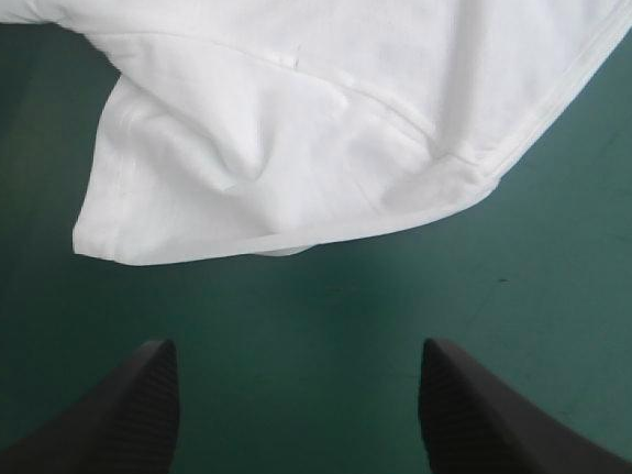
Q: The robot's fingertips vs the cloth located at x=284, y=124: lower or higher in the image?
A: lower
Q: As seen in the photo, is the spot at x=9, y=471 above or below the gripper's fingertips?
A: below
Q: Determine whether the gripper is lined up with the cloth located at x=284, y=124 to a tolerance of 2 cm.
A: no
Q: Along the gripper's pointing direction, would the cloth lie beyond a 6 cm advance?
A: yes
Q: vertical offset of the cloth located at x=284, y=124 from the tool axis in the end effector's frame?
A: 3.1 cm up
